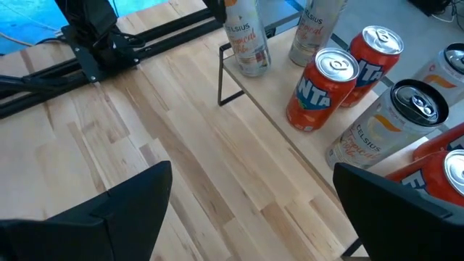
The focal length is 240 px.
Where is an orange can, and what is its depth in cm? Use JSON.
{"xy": [433, 176], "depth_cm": 23.2}
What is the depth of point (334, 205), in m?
0.472
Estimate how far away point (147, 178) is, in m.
0.083
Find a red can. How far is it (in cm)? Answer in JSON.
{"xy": [375, 46], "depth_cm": 30.3}
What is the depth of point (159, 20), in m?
0.685
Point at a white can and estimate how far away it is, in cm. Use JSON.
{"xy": [243, 27], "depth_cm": 33.0}
